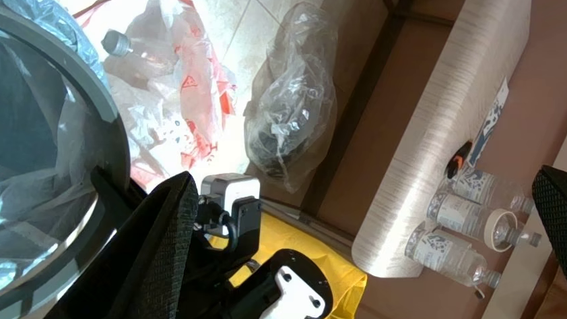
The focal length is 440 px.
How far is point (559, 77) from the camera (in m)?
1.020
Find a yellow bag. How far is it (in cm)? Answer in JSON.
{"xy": [280, 235], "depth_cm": 86.7}
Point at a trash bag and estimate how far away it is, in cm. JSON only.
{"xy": [289, 126], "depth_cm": 84.3}
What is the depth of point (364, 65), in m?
1.214
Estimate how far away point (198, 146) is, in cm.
50.4
